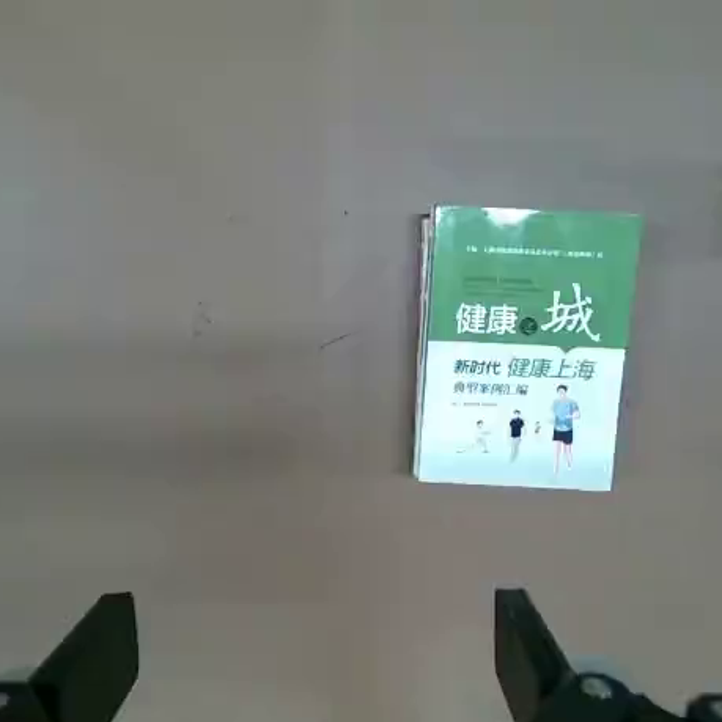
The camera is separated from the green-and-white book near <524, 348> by 20.6 inches.
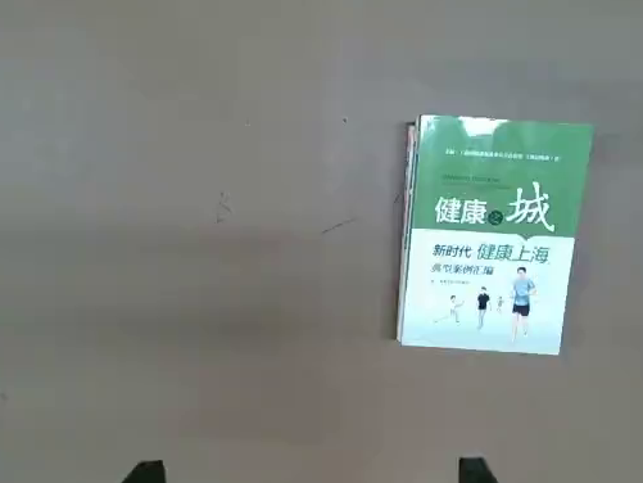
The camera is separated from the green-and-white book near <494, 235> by 20.3 inches.
